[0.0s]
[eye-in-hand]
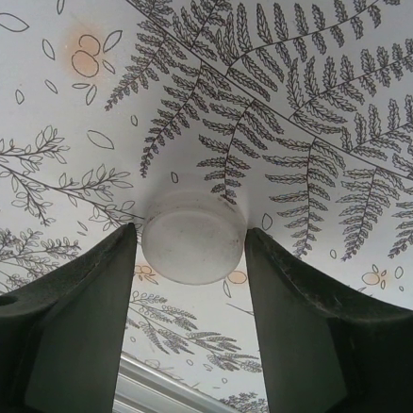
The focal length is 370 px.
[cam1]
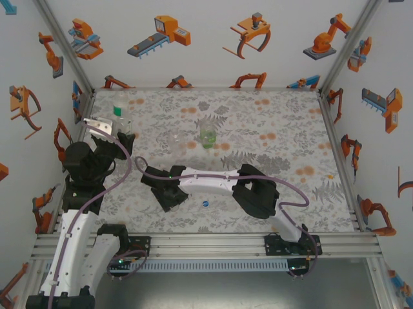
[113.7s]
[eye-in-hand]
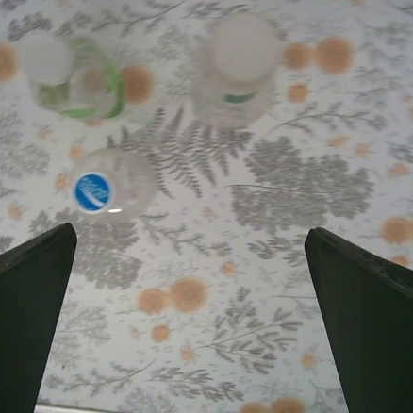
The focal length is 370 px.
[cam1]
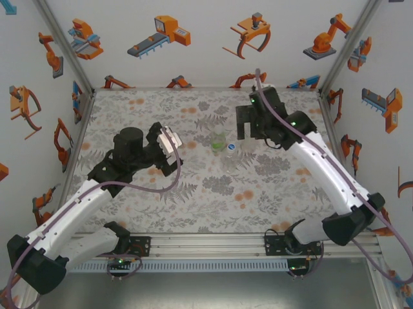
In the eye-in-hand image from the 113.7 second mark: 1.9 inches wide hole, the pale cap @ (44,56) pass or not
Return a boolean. True
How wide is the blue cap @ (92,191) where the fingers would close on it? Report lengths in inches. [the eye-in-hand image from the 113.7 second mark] 1.0 inches.
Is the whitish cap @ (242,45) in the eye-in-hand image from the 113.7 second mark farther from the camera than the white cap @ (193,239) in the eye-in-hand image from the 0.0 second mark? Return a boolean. True
